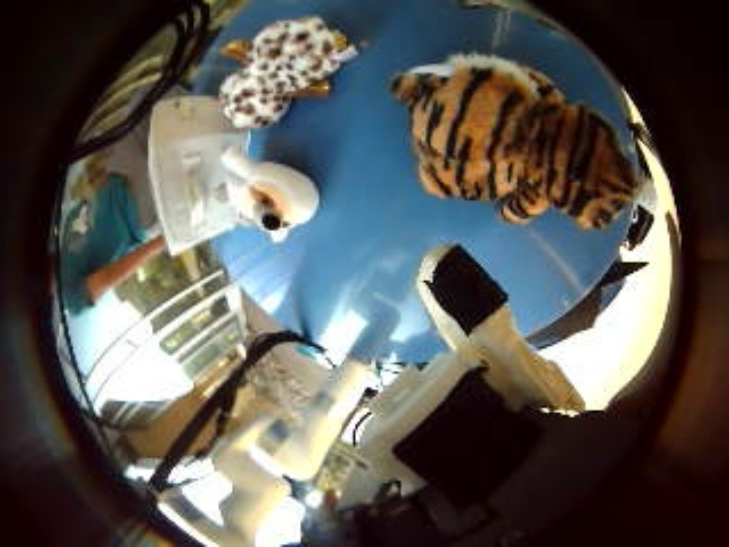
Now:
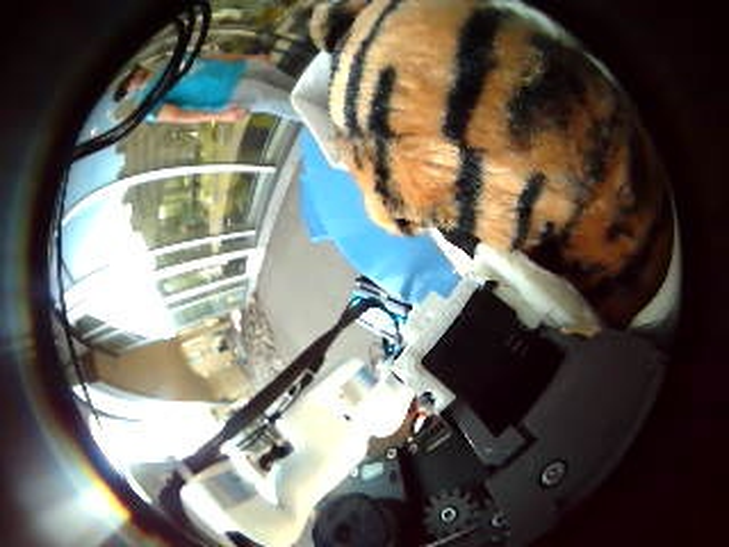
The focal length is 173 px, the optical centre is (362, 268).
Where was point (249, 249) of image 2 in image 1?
[225, 287]
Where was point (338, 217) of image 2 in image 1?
[236, 266]
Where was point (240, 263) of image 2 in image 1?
[223, 301]
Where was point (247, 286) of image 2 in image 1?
[237, 320]
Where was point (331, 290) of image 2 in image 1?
hidden
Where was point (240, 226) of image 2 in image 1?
[209, 269]
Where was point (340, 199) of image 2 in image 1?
[230, 249]
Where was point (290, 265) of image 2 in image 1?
hidden
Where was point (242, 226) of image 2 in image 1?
[211, 268]
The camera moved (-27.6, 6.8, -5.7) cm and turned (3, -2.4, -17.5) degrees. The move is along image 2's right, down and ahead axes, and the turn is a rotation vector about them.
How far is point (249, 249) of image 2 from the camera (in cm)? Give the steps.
Match in image 1: (225, 287)
Lens distortion: too large to triangulate
Estimated depth ≈ 251.6 cm
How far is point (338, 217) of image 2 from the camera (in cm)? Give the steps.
Match in image 1: (236, 266)
Lens distortion: too large to triangulate
Estimated depth ≈ 54.1 cm
